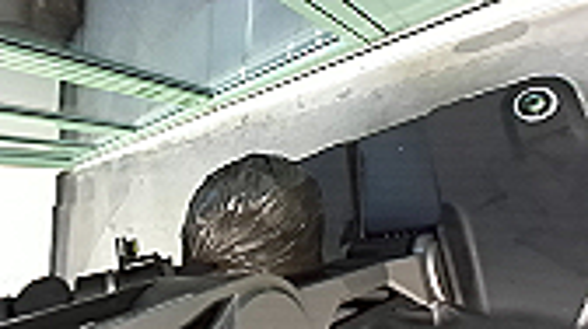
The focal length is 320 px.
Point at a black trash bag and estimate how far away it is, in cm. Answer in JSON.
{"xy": [253, 232], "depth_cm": 48.0}
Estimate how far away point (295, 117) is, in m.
1.273
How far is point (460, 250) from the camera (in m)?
0.564
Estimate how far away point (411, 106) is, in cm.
93.0
